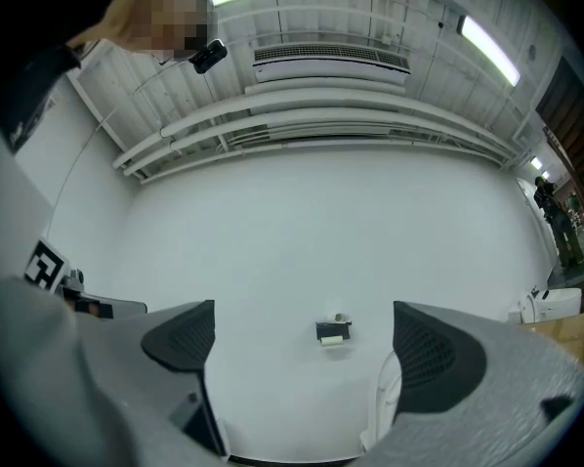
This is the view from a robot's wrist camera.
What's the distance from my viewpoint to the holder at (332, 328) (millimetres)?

Roughly 595 millimetres from the viewpoint.

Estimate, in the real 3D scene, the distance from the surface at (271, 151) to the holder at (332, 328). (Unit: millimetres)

roughly 1483 millimetres

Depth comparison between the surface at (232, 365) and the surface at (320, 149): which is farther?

The surface at (320, 149) is farther.

